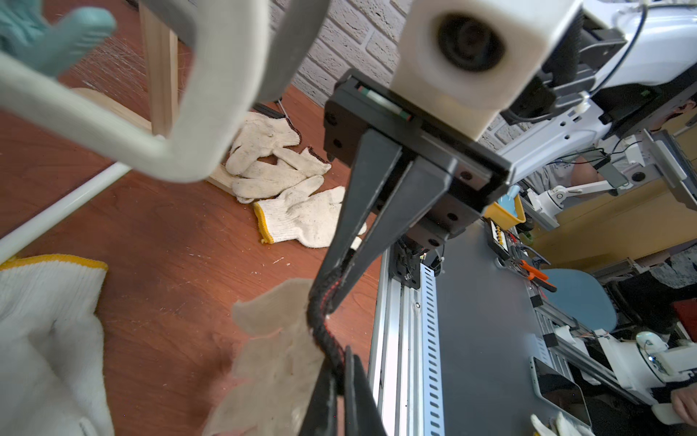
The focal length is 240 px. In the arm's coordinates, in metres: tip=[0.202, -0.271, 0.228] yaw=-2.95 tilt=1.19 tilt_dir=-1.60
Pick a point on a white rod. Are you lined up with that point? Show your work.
White rod: pixel (54, 214)
Where the gripper would land, going straight down: (237, 405)
Error right in the image ≈ -0.207 m
Error up in the image ≈ 0.135 m
Image right, in the arm's axes = (cos(yaw), sin(yaw)) = (cos(-2.95), sin(-2.95)) = (-0.982, -0.190)
Image up, in the arm's axes = (-sin(yaw), cos(yaw)) = (0.190, -0.982)
Move = error right × image right + error up × image up = -0.207 × (-0.982, -0.190) + 0.135 × (0.190, -0.982) = (0.229, -0.093) m
New position = tip + move = (0.202, -0.271) + (0.229, -0.093) = (0.431, -0.364) m
Length of the move = √(0.229² + (-0.093)²) = 0.247 m
Lined up (within 0.02 m)? 0.247 ≥ 0.02, so no
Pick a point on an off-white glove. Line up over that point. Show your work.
Off-white glove: pixel (269, 179)
Where the gripper would land, going straight down: (237, 405)
Error right in the image ≈ -0.024 m, ignoring height (the point only appears right of the landing spot because of the viewpoint)
Error up in the image ≈ 0.283 m
Image right, in the arm's axes = (cos(yaw), sin(yaw)) = (cos(-2.95), sin(-2.95)) = (-0.982, -0.190)
Image up, in the arm's axes = (-sin(yaw), cos(yaw)) = (0.190, -0.982)
Move = error right × image right + error up × image up = -0.024 × (-0.982, -0.190) + 0.283 × (0.190, -0.982) = (0.077, -0.273) m
New position = tip + move = (0.202, -0.271) + (0.077, -0.273) = (0.279, -0.544) m
Length of the move = √(0.077² + (-0.273)²) = 0.284 m
Lined up before the move (within 0.02 m)? 0.284 ≥ 0.02, so no
